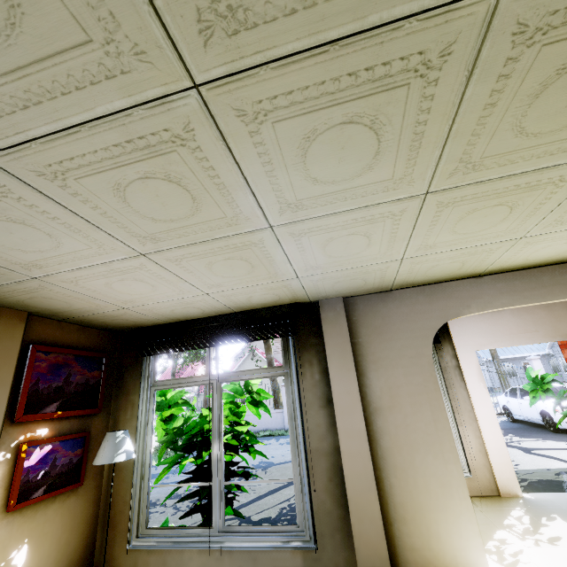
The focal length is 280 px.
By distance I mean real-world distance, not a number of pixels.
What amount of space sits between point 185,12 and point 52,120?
0.68m

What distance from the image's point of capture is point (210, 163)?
137cm

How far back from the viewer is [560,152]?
1528 millimetres

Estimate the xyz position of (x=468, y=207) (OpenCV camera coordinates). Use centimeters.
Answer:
(127, -52, 195)

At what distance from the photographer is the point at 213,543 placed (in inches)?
121

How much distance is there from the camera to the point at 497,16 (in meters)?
0.91

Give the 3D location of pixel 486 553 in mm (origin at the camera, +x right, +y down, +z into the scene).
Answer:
(2105, 2793, 2936)

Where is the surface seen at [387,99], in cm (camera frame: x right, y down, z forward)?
(42, -74, 114)

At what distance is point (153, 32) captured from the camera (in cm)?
86

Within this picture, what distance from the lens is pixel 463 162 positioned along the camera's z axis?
1527mm

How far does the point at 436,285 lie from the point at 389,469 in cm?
210

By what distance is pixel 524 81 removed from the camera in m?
1.13

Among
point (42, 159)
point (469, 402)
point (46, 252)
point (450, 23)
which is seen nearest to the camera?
point (450, 23)

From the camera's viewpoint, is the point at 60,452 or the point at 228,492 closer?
the point at 60,452

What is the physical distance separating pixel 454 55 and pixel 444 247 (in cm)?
178

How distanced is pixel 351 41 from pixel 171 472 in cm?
1162

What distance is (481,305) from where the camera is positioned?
127 inches

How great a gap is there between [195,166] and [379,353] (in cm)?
284

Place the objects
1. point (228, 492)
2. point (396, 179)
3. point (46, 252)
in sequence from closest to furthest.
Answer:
point (396, 179) → point (46, 252) → point (228, 492)

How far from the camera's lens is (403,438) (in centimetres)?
299

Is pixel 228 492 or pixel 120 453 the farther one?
pixel 228 492

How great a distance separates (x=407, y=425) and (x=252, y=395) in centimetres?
302
